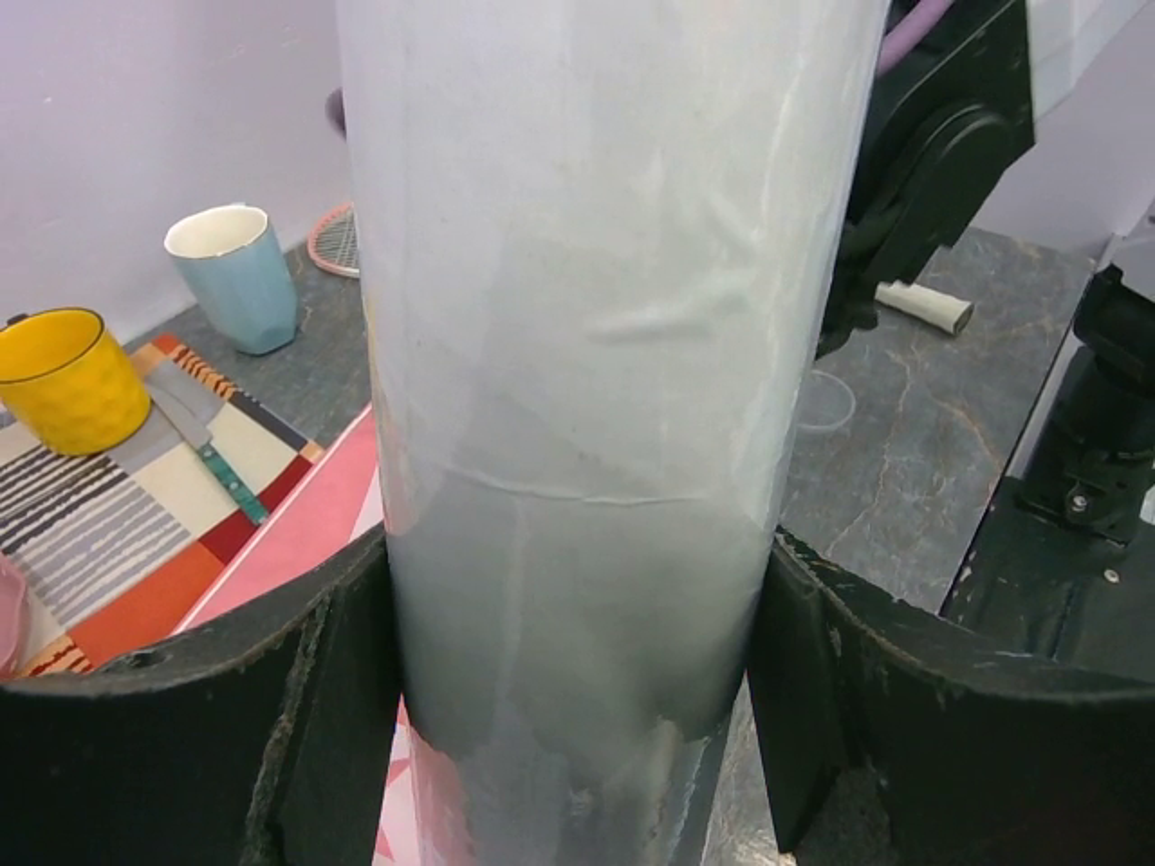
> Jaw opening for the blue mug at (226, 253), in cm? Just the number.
7.4
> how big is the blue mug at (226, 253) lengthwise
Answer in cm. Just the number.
12.5
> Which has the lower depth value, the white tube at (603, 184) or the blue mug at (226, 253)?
white tube
